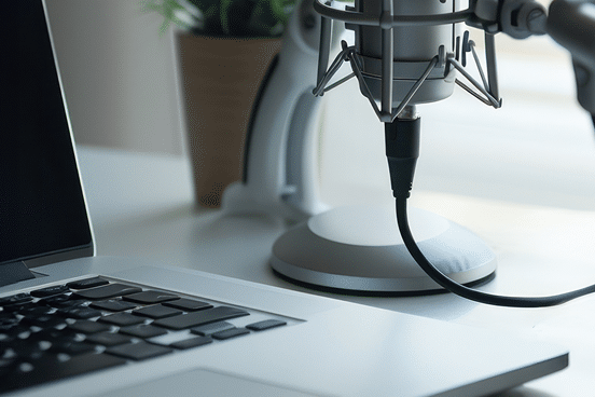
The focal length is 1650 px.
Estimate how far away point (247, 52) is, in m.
1.053
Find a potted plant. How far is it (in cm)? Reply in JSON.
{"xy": [223, 12], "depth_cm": 105.2}
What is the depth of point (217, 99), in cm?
106.8
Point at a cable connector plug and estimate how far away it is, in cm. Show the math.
Location: (402, 151)
Edge pixels: (400, 196), (405, 109)
Size in pixels = √((405 − 400)² + (196 − 109)²) = 87 px
Real size ≈ 4.7 cm
Depth = focal length × real size / size in pixels = 1650 × 4.7 / 87 = 89.1 cm
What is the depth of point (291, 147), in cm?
103.0
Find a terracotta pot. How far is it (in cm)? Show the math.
Location: (220, 106)
Edge pixels: (207, 205), (229, 39)
Size in pixels = √((229 − 207)² + (205 − 39)²) = 167 px
Real size ≈ 10.8 cm
Depth = focal length × real size / size in pixels = 1650 × 10.8 / 167 = 106.7 cm
